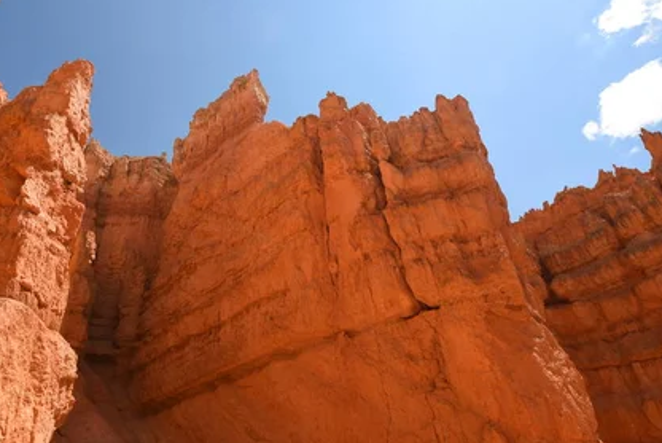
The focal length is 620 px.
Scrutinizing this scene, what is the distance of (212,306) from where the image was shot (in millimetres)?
18169

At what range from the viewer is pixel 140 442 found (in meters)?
17.3

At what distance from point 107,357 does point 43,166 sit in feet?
24.5

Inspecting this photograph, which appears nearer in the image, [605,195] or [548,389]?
[548,389]

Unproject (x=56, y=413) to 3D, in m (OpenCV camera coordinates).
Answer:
(-6.38, 4.46, 13.85)

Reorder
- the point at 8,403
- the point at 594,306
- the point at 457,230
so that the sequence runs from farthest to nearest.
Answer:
the point at 594,306
the point at 457,230
the point at 8,403

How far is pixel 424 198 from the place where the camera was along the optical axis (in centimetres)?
1656

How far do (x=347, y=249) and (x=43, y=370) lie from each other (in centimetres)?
792

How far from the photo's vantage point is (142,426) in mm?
18118

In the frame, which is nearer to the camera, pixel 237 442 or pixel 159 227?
pixel 237 442

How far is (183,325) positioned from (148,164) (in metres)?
9.92

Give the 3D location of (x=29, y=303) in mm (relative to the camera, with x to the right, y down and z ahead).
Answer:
(-7063, 1917, 13962)

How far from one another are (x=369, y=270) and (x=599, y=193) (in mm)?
14740

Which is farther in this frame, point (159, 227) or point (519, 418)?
point (159, 227)

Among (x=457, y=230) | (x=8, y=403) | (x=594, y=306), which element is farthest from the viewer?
(x=594, y=306)

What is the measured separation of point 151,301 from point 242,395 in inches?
225

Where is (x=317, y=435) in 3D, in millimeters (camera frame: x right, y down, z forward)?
(-340, 5227, 15040)

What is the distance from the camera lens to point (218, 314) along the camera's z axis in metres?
17.9

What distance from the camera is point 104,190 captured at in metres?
24.3

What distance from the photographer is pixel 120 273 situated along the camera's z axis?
22.0 m

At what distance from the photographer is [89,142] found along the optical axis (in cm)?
2791

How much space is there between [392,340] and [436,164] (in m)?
5.04

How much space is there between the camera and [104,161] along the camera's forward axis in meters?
27.1
